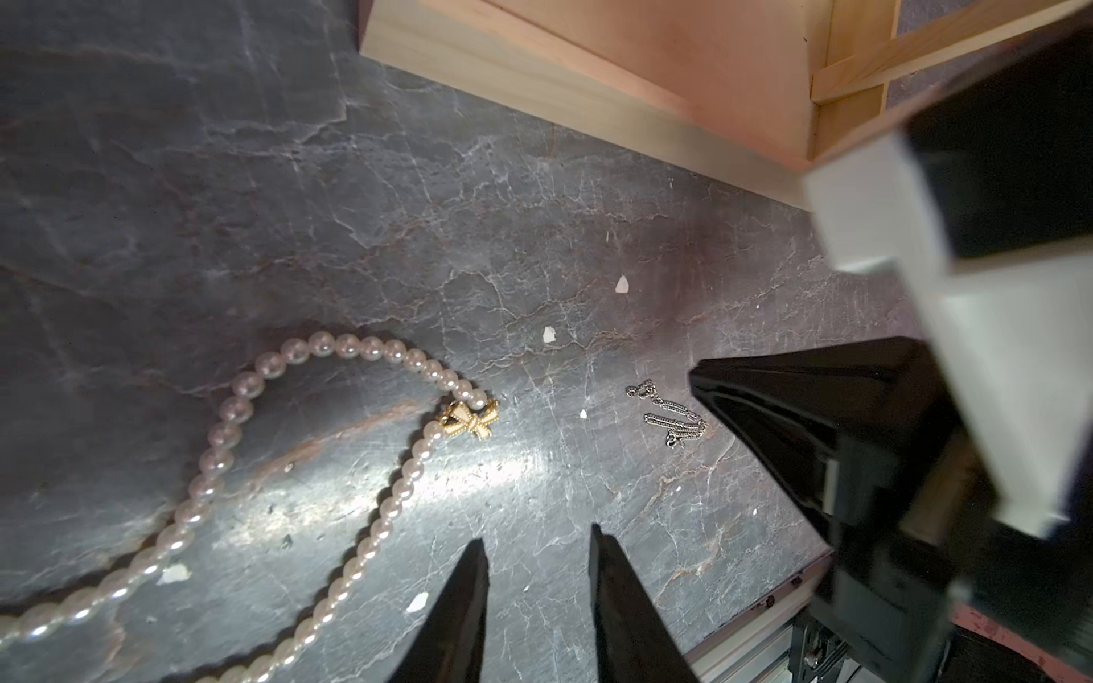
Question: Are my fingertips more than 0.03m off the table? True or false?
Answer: True.

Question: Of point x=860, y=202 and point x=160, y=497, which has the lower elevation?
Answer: It's point x=160, y=497.

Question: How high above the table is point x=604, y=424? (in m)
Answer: It's 0.000m up.

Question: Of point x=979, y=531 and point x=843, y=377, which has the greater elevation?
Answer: Point x=979, y=531 is higher.

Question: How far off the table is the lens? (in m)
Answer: The camera is at 0.144m.

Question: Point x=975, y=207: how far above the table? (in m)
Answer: It's 0.124m up.

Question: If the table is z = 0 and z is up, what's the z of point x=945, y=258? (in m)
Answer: It's 0.120m up.

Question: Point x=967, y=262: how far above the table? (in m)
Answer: It's 0.123m up.

